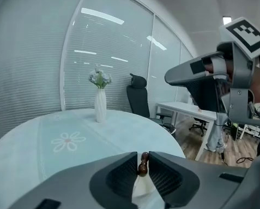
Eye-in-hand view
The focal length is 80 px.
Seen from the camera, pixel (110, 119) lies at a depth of 0.589 metres.
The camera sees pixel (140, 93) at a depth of 1.095 metres.
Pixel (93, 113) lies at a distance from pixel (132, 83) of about 0.522 metres.
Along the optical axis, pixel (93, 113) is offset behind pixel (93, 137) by 0.348 metres.
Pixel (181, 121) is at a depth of 2.424 metres.
